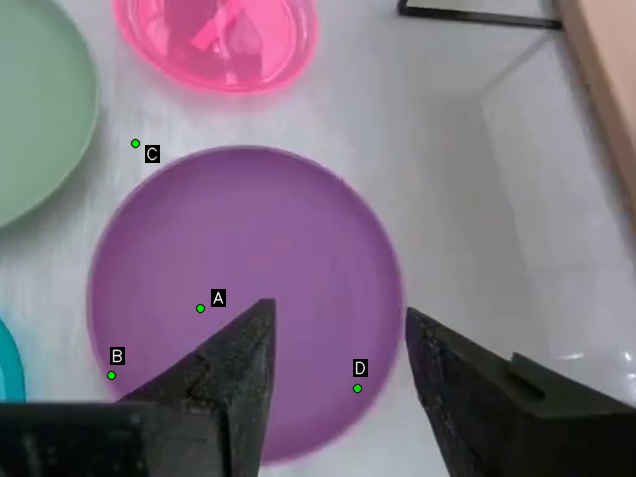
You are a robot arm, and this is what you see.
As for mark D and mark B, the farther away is mark D.
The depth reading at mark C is 28.1 cm.
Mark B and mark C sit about 14.9 cm from each other.
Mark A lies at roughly 26.4 cm from the camera.
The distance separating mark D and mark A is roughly 10.8 cm.
